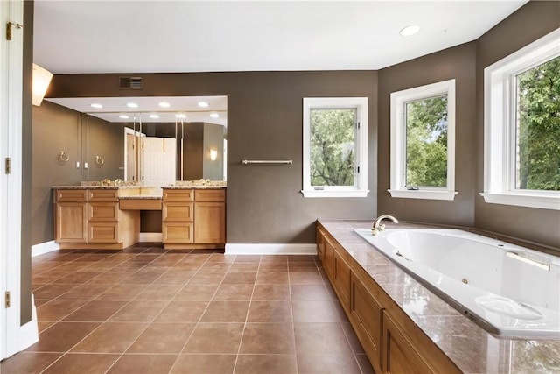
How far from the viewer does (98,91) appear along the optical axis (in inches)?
128

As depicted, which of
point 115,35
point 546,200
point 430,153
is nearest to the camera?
point 546,200

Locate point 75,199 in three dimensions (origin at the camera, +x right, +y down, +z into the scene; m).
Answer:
(-2.85, 0.17, 3.34)

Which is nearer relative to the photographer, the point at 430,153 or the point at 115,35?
the point at 115,35

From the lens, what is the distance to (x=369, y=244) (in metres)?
1.90

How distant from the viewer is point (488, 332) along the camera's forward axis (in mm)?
798

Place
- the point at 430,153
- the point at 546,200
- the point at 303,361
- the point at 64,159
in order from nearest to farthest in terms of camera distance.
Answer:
the point at 303,361 < the point at 546,200 < the point at 430,153 < the point at 64,159

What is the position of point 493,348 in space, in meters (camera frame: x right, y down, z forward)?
(0.65, 0.49, 0.73)

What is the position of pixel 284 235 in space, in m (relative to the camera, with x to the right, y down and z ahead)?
(0.06, 0.65, 3.23)

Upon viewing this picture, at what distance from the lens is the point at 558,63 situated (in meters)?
1.79

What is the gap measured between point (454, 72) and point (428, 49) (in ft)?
1.24

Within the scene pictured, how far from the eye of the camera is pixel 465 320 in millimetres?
867

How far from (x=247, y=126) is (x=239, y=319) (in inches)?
90.8

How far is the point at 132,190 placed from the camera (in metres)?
3.67

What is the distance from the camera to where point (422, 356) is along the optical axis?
2.58 ft

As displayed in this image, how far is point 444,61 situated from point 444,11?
0.72m

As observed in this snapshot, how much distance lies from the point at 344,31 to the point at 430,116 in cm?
142

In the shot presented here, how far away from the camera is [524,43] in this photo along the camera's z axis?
1945mm

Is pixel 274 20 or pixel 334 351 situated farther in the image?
pixel 274 20

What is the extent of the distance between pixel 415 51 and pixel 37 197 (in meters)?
5.03

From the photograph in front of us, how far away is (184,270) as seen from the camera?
2666 mm

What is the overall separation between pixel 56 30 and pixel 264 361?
3.35 m

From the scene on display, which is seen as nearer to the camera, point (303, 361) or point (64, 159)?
point (303, 361)
